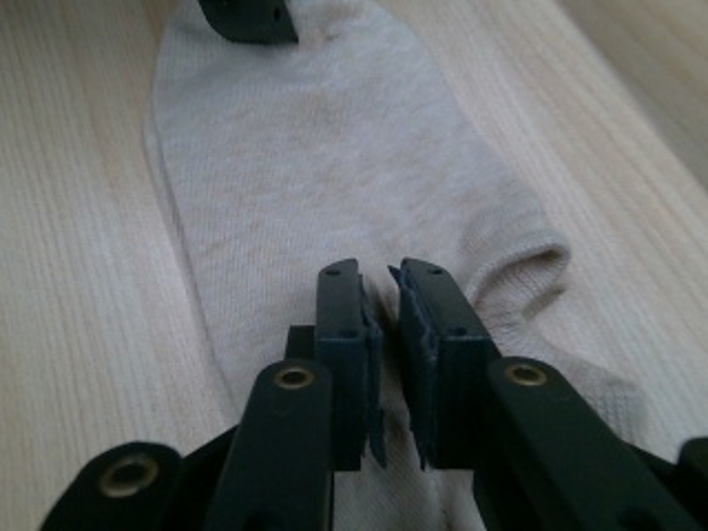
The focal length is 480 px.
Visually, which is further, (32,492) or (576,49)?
(576,49)

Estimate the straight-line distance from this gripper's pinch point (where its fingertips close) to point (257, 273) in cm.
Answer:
3.2

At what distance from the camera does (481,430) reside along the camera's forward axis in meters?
0.067

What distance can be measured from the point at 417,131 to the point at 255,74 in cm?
5.1

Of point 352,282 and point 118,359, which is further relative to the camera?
point 118,359

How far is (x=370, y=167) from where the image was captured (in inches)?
5.12

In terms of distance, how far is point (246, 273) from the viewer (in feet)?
0.400

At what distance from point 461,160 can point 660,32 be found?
0.243 ft

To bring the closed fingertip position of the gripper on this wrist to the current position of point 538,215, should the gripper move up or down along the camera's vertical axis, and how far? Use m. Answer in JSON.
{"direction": "up", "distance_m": 0.021}

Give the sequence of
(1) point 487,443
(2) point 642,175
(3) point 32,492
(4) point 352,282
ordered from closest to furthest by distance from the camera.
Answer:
1. (1) point 487,443
2. (4) point 352,282
3. (3) point 32,492
4. (2) point 642,175

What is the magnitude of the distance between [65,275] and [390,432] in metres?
0.092

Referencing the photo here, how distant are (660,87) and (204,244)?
13.3 centimetres

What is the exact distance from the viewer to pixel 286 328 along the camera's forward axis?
4.54 inches

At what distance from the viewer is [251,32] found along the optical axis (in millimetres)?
130

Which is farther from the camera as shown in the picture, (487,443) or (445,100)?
(445,100)

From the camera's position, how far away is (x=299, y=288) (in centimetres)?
11.9

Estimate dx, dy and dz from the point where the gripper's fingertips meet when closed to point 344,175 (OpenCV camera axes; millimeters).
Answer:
(-8, -33, 17)

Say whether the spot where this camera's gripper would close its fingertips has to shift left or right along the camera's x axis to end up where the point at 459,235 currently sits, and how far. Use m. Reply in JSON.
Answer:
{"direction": "right", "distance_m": 0.020}

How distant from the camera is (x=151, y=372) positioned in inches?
4.51

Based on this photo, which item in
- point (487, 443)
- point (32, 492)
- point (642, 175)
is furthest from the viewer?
point (642, 175)

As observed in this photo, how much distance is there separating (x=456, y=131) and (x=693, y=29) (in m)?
0.078

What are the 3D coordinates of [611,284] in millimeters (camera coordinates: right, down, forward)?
(63, 5, 119)

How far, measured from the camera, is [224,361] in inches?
4.52

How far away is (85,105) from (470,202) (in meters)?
0.115

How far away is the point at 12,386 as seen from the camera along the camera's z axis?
0.374ft

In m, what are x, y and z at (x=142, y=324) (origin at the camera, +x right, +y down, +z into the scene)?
(-0.053, 0.015, 0.118)

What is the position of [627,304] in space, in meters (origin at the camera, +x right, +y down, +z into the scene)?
(0.066, 0.009, 0.118)
